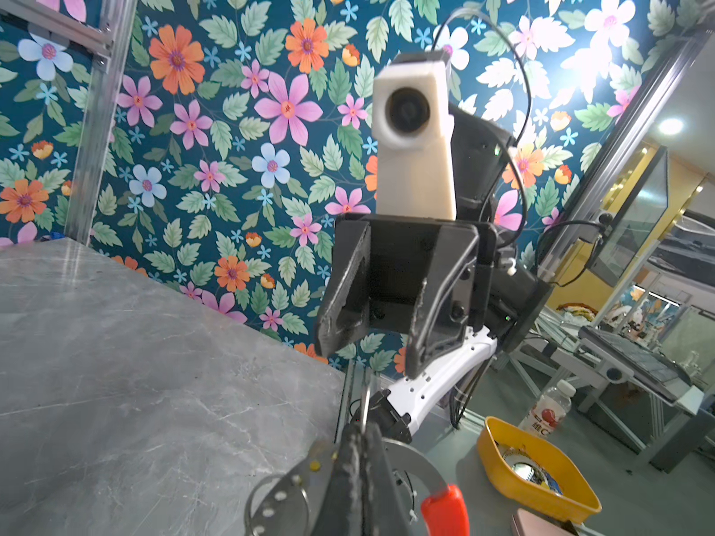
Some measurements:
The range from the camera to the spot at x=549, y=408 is 30.1 inches.
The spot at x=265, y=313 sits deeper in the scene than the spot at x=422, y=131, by 24.8 inches.
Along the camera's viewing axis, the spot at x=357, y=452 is 3.1 inches out.
